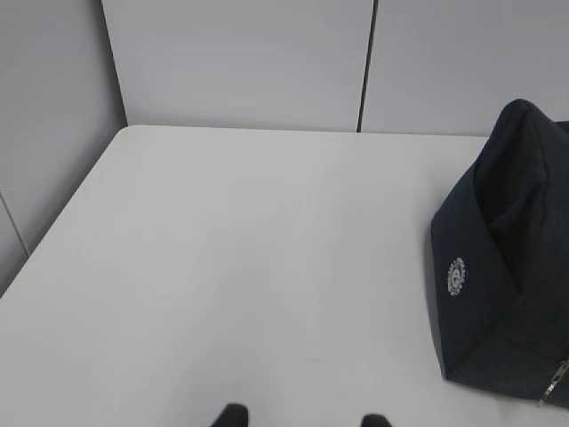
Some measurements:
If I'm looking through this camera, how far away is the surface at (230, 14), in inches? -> about 23.3 inches
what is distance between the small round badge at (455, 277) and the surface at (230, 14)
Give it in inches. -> about 17.2 inches
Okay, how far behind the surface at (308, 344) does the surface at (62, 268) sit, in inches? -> about 2.5 inches
